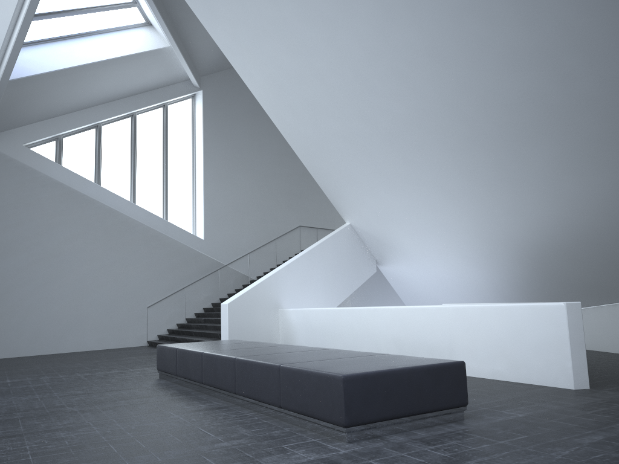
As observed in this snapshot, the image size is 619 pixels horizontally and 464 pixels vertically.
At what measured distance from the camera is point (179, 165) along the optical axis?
66.8 ft

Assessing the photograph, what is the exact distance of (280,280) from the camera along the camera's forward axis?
13867 mm

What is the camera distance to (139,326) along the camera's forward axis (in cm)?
1773

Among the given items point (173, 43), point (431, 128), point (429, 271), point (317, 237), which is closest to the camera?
point (431, 128)

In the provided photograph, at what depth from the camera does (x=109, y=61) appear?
16181mm

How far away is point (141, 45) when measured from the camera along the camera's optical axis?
17.1 meters

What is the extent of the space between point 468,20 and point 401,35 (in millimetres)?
1383

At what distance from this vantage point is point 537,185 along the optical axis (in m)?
9.39

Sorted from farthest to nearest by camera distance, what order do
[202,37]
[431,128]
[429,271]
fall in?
[202,37] → [429,271] → [431,128]

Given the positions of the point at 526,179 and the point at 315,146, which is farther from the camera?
the point at 315,146

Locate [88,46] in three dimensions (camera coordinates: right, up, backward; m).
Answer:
(-6.56, 5.50, -15.92)

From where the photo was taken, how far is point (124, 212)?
17814 mm

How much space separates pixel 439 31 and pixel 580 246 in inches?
195

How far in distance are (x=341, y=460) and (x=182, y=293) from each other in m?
15.8

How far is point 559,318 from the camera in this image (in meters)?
6.95

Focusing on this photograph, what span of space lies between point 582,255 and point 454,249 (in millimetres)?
3797

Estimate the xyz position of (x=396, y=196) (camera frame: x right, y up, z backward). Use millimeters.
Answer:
(2165, 898, -13382)

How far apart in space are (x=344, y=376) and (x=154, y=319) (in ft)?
48.5

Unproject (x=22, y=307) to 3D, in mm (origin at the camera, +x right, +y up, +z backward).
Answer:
(-8127, -2149, -15188)

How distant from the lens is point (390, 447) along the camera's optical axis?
14.3 ft

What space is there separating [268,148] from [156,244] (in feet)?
22.9

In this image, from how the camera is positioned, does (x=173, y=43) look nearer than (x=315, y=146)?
No

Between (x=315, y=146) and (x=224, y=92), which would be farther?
(x=224, y=92)
